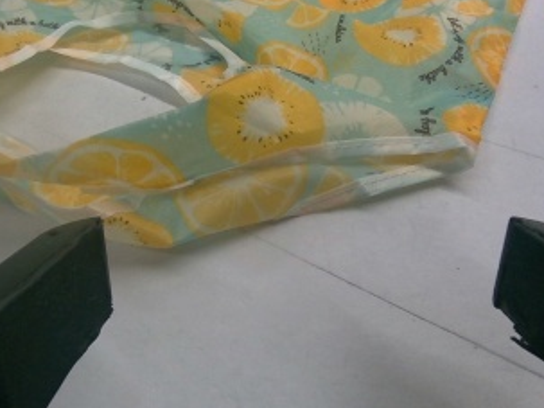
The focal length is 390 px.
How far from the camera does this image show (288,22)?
0.769 feet

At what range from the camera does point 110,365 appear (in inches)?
5.35

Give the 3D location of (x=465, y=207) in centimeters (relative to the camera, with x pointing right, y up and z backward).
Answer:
(8.1, -0.2, -16.5)

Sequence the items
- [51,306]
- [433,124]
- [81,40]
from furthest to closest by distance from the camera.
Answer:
[81,40] > [433,124] > [51,306]

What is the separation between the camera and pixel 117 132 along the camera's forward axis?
136 mm

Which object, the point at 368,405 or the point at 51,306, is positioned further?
the point at 368,405

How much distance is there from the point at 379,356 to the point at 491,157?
106 millimetres

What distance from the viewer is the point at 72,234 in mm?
79

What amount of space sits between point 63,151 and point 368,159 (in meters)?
0.116

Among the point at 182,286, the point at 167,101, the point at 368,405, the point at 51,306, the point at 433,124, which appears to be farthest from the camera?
the point at 167,101

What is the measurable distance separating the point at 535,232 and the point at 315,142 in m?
0.085

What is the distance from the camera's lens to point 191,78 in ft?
0.720

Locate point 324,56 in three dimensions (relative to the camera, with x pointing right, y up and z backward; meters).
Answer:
(0.029, 0.083, -0.220)

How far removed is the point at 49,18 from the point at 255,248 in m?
0.221

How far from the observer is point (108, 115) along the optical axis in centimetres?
20.7

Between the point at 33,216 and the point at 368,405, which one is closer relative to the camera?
the point at 368,405

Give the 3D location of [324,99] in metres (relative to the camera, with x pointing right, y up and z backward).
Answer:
(0.020, 0.041, -0.154)

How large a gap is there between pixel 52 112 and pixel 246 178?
5.36 inches

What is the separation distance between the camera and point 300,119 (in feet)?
0.486

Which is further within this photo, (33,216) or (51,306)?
(33,216)

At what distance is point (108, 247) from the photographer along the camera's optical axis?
0.162 meters

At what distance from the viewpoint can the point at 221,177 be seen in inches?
5.83

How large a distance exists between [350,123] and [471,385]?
0.102 meters
